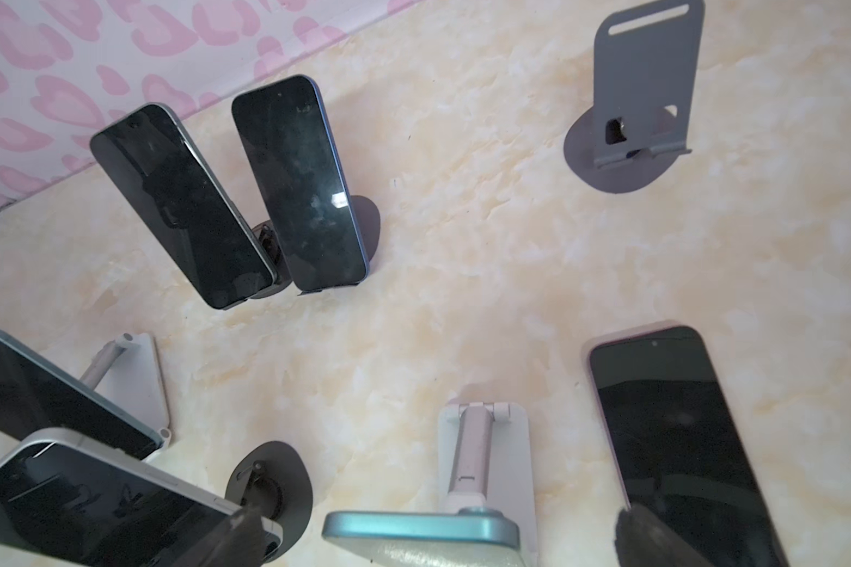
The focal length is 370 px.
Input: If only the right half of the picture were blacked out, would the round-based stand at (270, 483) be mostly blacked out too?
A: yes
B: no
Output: B
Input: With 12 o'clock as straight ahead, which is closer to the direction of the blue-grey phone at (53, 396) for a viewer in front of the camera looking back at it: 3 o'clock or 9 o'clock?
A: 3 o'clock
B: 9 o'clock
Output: A
